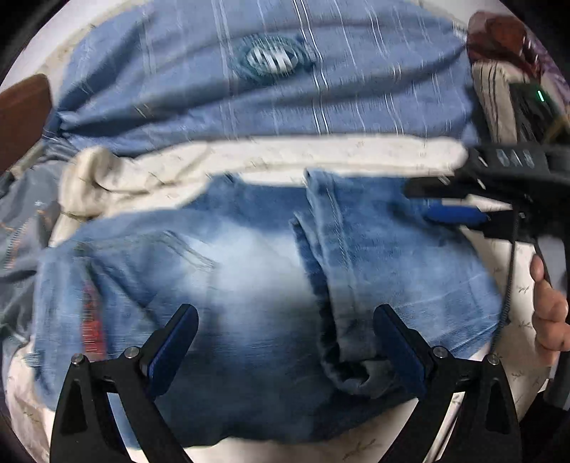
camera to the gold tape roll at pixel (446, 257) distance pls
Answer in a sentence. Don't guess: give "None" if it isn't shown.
None
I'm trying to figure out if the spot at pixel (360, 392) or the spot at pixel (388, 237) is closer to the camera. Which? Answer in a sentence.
The spot at pixel (360, 392) is closest.
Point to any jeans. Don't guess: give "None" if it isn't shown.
(249, 271)
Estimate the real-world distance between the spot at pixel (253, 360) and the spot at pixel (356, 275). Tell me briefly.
Around 9.1 centimetres, point to point.
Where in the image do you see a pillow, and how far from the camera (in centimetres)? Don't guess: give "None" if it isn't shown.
(249, 89), 29.7 centimetres
